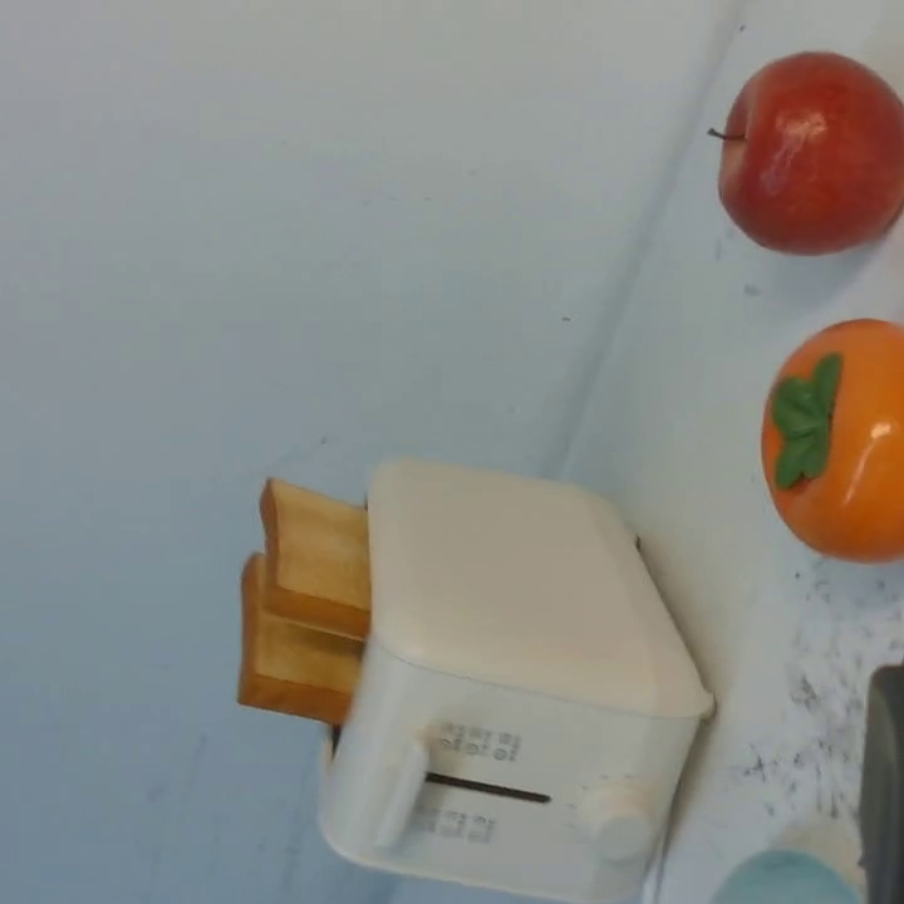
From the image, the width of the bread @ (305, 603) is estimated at 50 mm.
